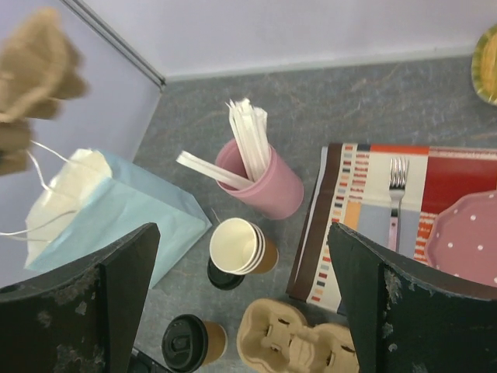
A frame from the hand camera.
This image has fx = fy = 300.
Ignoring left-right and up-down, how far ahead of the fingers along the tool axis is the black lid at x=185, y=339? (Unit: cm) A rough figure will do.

about 5 cm

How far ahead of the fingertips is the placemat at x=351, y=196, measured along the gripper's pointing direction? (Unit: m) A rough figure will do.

about 0.26 m

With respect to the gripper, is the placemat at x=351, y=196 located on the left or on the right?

right

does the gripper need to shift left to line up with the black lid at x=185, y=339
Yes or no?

yes

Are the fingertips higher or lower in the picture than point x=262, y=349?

higher

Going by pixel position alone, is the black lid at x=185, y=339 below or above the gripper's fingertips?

below

